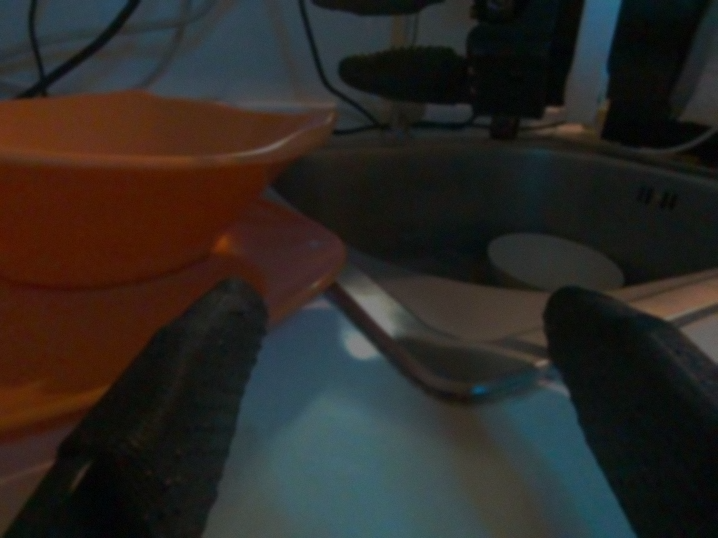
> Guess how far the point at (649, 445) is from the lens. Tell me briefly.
Maybe 6.6 centimetres.
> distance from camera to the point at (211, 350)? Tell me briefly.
It's roughly 7.2 centimetres from the lens.
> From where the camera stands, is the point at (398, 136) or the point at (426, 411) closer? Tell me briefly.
It looks like the point at (426, 411) is nearer.
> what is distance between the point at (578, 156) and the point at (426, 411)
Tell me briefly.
Just about 58.7 centimetres.
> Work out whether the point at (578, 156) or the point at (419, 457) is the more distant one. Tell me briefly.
The more distant is the point at (578, 156).
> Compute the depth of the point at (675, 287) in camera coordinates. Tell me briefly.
21.5 centimetres, roughly.
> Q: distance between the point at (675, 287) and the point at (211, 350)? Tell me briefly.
Around 22.6 centimetres.
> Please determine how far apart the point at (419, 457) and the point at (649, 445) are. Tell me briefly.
Straight line: 6.1 centimetres.
